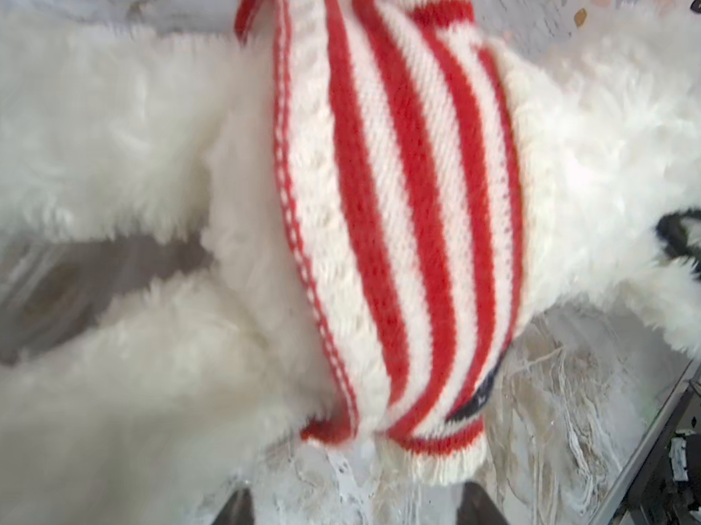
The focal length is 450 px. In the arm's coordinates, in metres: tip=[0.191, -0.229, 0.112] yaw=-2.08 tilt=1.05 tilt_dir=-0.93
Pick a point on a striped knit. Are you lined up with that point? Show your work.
Striped knit: at (397, 168)
Where the gripper would land, going straight down: (188, 509)
Gap right in the picture ≈ -0.001 m
Gap up in the picture ≈ 0.073 m
Picture right, in the arm's axes = (cos(yaw), sin(yaw)) = (cos(-2.08), sin(-2.08)) = (-0.487, -0.873)
Picture up, in the arm's axes = (-sin(yaw), cos(yaw)) = (0.873, -0.487)
Move = gap right × picture right + gap up × picture up = -0.001 × (-0.487, -0.873) + 0.073 × (0.873, -0.487) = (0.064, -0.035) m
Goal = tip + move = (0.191, -0.229) + (0.064, -0.035) = (0.255, -0.264) m
Length of the move = √(0.064² + (-0.035)²) = 0.073 m
Lined up (within 0.02 m)? 0.073 ≥ 0.02, so no
